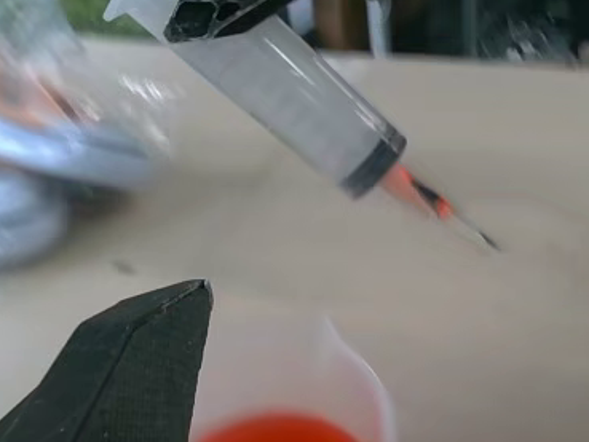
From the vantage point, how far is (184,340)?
8.8 centimetres

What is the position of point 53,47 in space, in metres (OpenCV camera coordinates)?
(-0.184, -0.134, 0.521)

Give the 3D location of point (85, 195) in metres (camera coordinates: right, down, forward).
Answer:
(-0.140, -0.017, 0.450)

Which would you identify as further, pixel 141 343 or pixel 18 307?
pixel 18 307

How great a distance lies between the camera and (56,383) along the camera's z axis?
0.224 feet

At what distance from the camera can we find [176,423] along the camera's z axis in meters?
0.082

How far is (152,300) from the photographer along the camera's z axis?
3.56 inches

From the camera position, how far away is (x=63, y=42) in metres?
0.531

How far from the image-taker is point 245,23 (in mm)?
233

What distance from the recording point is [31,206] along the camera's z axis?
1.405ft

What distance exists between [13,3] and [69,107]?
156mm

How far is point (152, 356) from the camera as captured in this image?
78 millimetres

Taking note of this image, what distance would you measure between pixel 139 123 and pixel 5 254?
0.122 meters

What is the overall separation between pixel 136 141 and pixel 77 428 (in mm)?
404

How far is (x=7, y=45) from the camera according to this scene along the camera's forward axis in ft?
1.679

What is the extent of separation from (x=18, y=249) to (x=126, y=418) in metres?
0.384

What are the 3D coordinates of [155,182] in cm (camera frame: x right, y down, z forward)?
(-10.4, -2.9, 50.0)

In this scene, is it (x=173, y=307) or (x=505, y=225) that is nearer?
(x=173, y=307)

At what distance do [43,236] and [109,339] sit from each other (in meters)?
0.383

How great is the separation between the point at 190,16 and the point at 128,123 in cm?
23.4
